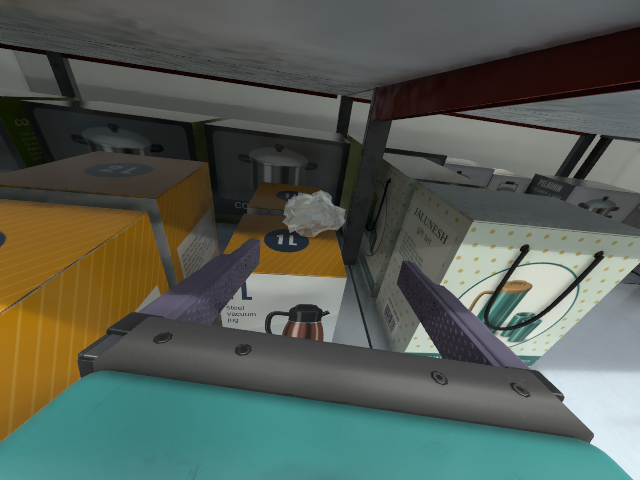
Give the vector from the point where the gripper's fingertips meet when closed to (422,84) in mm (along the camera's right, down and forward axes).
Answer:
(110, -201, 55)

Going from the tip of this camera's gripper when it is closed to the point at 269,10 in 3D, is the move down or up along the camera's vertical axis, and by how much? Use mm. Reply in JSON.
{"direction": "up", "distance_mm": 157}

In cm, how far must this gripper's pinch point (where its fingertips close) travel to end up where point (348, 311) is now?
32.7

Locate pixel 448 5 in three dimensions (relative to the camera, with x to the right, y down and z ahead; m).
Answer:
(0.057, -0.103, 0.099)

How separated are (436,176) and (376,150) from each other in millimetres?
136

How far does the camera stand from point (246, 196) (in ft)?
2.36

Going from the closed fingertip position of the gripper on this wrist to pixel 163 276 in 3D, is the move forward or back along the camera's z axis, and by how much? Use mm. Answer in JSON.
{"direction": "forward", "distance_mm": 57}

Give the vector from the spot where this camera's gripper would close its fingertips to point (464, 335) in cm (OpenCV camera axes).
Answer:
(6.1, 2.6, -9.8)

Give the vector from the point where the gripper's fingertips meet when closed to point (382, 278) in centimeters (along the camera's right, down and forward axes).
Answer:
(13.5, 6.8, 31.0)

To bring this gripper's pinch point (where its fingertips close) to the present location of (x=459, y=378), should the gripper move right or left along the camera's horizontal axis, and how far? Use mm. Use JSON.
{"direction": "right", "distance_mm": 33}

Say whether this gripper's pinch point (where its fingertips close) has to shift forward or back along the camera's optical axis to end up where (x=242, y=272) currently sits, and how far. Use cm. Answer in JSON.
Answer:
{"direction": "back", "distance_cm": 4.3}

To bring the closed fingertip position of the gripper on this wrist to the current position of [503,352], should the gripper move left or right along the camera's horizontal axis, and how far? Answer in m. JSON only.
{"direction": "right", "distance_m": 0.071}

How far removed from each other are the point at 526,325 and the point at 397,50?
43.2cm

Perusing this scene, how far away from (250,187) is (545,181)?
107.8cm

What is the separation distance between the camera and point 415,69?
234 mm

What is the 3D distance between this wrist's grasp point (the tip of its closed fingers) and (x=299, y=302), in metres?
0.10

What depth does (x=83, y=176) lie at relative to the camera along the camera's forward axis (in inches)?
11.13

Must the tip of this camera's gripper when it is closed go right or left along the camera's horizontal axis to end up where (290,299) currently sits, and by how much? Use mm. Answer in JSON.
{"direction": "left", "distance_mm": 45}

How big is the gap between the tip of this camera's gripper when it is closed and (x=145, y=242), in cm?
18.7

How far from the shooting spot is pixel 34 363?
0.14 meters
